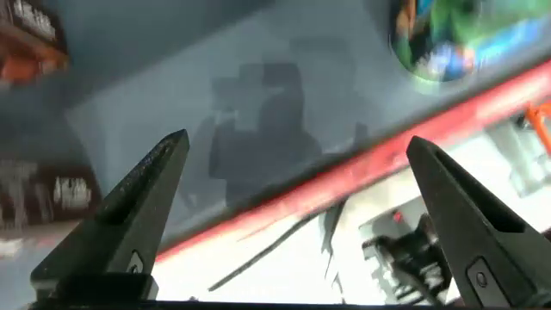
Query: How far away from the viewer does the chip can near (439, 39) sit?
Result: I'd estimate 6.0 in.
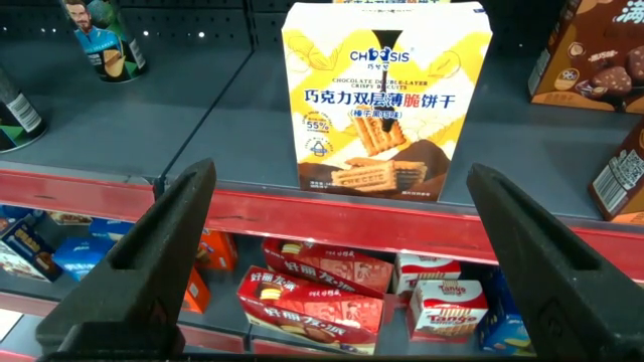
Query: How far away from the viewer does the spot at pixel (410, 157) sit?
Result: I'd estimate 9.1 in.
